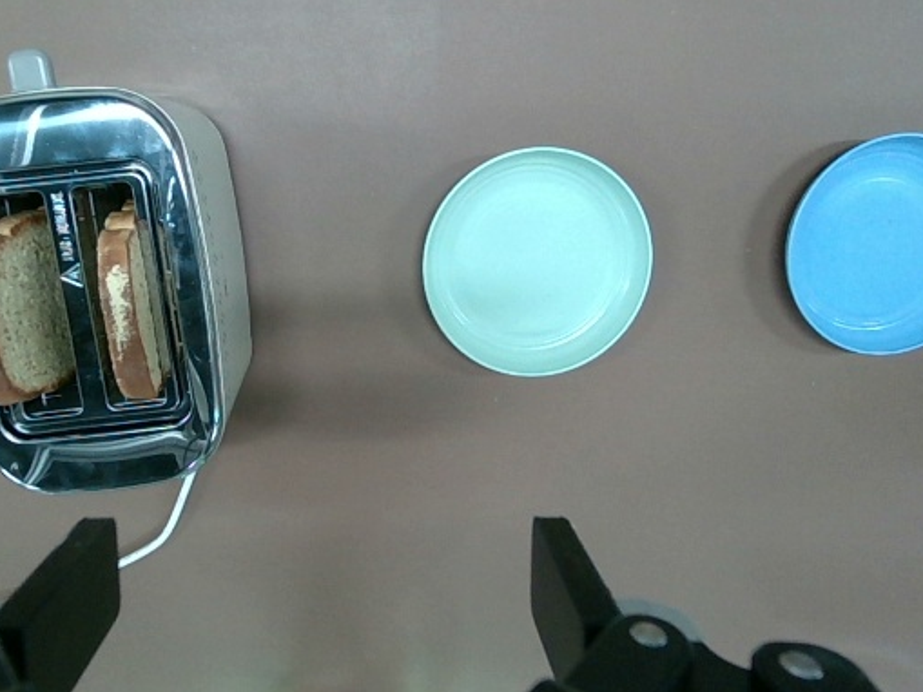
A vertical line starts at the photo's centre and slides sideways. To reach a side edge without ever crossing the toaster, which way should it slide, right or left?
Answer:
right
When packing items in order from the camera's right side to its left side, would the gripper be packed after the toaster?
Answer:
no
